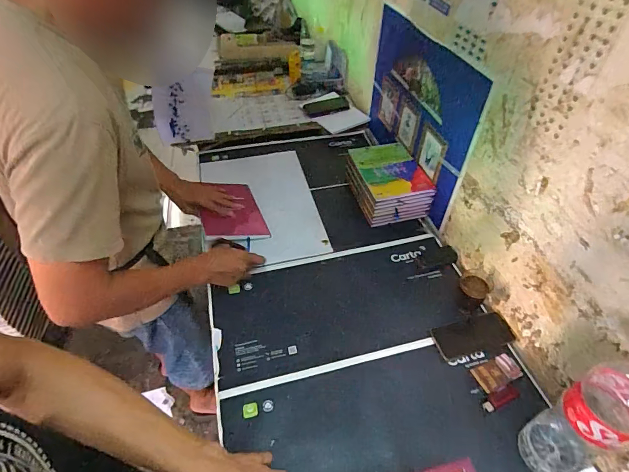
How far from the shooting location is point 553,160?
25.02 inches

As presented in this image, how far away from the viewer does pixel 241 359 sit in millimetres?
771

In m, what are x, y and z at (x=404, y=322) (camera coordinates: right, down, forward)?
(0.207, 0.199, 0.837)

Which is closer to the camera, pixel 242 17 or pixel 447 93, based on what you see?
pixel 447 93

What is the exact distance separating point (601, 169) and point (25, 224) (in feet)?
2.691

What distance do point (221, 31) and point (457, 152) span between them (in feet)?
4.514

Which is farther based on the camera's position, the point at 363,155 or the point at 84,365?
the point at 363,155

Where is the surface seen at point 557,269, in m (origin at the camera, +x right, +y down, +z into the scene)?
(0.446, 0.062, 0.663)

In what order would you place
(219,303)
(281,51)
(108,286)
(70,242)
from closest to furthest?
(70,242), (108,286), (219,303), (281,51)

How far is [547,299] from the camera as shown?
0.698m

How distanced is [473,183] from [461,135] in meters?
0.136

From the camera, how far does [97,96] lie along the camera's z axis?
493 millimetres

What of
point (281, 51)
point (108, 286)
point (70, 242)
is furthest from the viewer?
point (281, 51)

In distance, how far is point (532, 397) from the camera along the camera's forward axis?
0.690 metres

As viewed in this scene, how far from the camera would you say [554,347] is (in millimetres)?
703

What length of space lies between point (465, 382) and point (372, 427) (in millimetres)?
210

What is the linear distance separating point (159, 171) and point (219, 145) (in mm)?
410

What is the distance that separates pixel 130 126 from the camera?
63.1cm

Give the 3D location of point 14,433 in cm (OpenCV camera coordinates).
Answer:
(-24.2, 15.9, 30.1)

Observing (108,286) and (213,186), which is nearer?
(108,286)

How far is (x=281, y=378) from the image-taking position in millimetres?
741

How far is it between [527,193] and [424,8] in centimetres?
62.9

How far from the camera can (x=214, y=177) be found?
4.182ft
